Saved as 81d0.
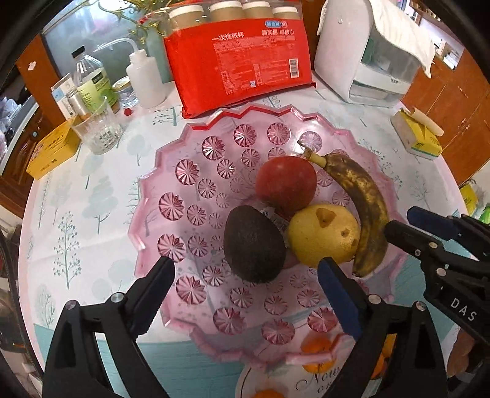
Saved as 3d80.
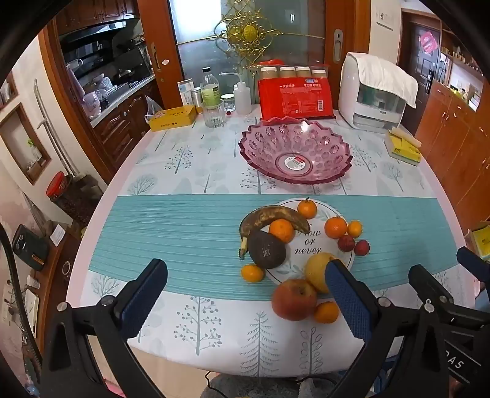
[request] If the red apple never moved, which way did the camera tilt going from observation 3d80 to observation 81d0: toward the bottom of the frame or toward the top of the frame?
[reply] Toward the bottom of the frame
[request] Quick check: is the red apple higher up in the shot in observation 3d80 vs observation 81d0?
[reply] No
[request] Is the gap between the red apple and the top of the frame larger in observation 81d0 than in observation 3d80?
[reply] No
